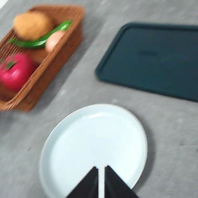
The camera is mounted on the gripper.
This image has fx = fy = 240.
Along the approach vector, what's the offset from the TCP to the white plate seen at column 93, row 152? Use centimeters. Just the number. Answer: 24.9
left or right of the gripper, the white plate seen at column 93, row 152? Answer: left
